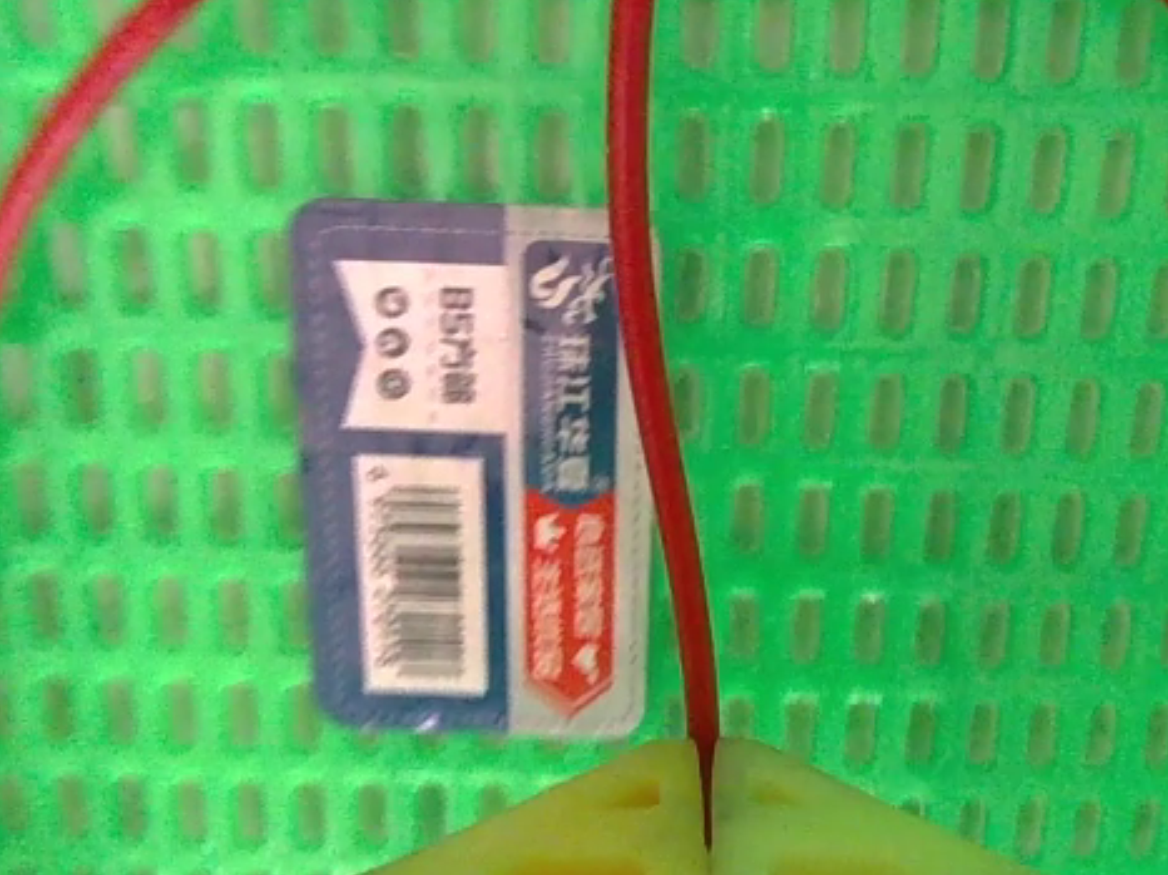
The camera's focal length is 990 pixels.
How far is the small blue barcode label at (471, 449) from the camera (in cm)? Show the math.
Physical size ≈ 5.4 cm
Edges: (458, 206), (488, 729)
Size in pixels = √((488 - 458)² + (729 - 206)²) = 524 px
Depth = focal length · physical size / size in pixels = 990 · 5.4 / 524 = 10.2 cm
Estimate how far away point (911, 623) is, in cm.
10.5
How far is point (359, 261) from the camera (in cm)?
9.2
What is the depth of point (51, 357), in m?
0.098
